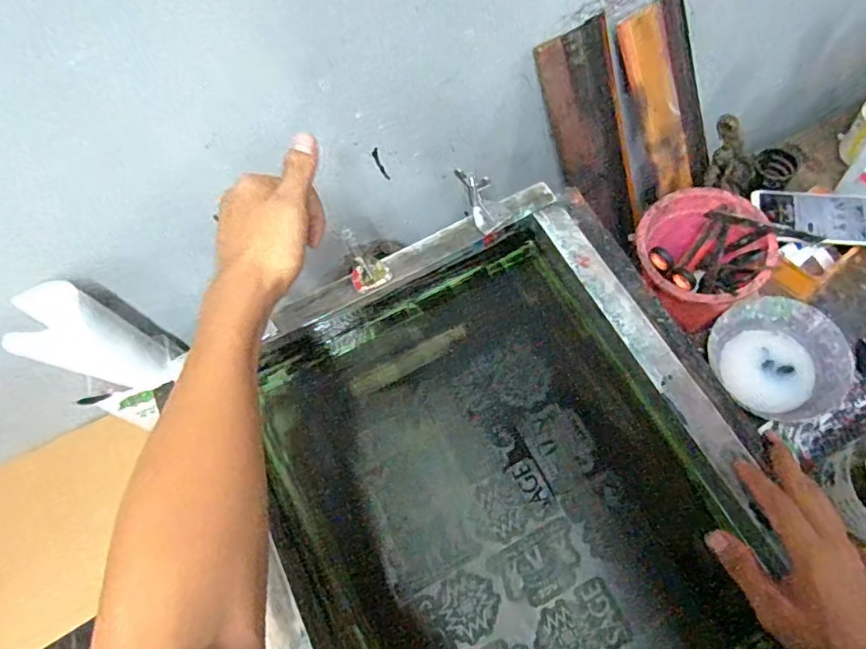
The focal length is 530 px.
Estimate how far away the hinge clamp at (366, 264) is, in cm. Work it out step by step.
Opposite edges: (345, 229), (375, 288)
Physical size ≈ 6.5 cm
Size in the image = √((375 - 345)² + (288 - 229)²) = 66 px
Depth = focal length · physical size / size in the image = 530 · 6.5 / 66 = 52.2 cm
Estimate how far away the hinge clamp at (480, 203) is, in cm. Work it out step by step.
Opposite edges: (458, 168), (493, 233)
Physical size ≈ 7.4 cm
Size in the image = √((493 - 458)² + (233 - 168)²) = 74 px
Depth = focal length · physical size / size in the image = 530 · 7.4 / 74 = 53.0 cm
